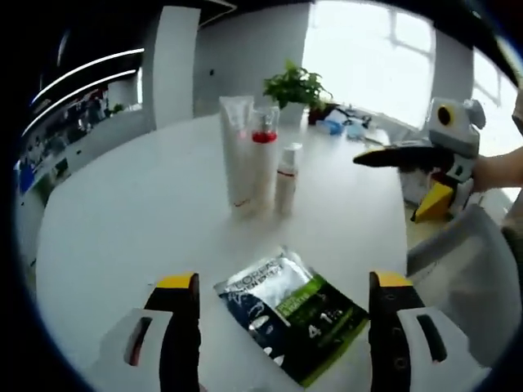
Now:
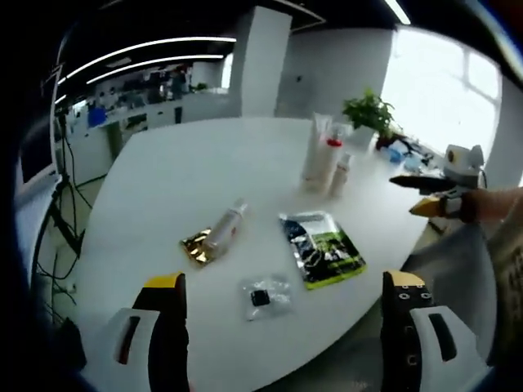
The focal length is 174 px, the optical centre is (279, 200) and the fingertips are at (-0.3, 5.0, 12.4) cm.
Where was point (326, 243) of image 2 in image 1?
[303, 311]
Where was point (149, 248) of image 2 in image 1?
out of view
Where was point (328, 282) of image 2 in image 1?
[325, 366]
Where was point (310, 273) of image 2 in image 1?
[298, 365]
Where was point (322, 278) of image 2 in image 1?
[316, 365]
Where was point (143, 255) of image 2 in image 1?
out of view
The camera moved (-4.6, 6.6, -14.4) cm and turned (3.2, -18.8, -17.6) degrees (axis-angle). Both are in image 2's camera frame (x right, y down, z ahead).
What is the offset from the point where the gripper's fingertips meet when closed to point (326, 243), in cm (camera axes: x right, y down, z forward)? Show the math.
In image 1: (303, 311)
Lens distortion: too large to triangulate
Depth ≈ 29.3 cm
Right of the camera ≈ 8.3 cm
Down from the camera ≈ 7.6 cm
From the fingertips = (right, down, depth) − fingertips = (8.3, 7.6, 29.3) − (-0.3, 5.0, 12.4) = (8.6, 2.6, 16.9) cm
If I closed now, would that point be between the fingertips? no
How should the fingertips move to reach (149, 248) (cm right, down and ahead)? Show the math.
In image 1: out of view, so can't triangulate
Depth ≈ 22.2 cm
Right of the camera ≈ -21.6 cm
Down from the camera ≈ 8.0 cm
From the fingertips = (right, down, depth) − fingertips = (-21.6, 8.0, 22.2) − (-0.3, 5.0, 12.4) = (-21.3, 3.0, 9.8) cm
If I closed now, would that point be between the fingertips? no
